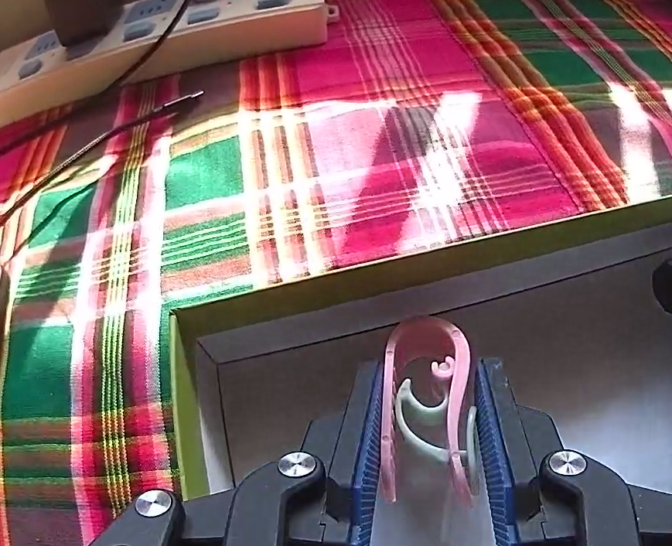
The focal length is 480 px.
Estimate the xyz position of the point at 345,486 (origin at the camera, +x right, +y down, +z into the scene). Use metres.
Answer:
(0.000, 0.037, 0.077)

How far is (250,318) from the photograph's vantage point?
13.1cm

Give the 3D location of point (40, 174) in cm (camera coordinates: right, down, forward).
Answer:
(-16.4, -5.0, 22.1)

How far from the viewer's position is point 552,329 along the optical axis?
142 mm

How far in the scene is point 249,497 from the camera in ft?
0.244

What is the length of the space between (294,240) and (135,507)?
117mm

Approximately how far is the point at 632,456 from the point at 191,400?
0.128 m

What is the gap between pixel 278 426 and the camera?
136mm

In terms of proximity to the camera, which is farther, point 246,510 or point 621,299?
point 621,299

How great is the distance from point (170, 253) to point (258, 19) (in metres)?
0.143

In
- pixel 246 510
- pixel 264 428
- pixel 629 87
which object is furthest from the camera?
pixel 629 87

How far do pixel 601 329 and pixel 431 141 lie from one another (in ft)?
0.348

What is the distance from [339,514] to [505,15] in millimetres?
304

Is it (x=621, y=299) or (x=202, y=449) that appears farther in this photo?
(x=621, y=299)

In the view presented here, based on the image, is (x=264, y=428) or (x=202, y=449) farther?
(x=264, y=428)

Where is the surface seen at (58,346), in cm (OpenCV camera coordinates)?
(-10.9, 2.9, 16.1)

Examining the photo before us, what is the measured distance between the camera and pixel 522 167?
18.5 centimetres

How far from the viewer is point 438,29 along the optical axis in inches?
10.10

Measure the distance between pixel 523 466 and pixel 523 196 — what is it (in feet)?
0.418

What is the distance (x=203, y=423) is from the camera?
12.2 centimetres

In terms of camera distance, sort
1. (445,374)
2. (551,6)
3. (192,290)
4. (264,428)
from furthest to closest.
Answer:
(551,6), (192,290), (264,428), (445,374)

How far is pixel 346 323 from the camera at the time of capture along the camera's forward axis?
142 mm

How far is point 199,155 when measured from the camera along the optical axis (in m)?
0.207
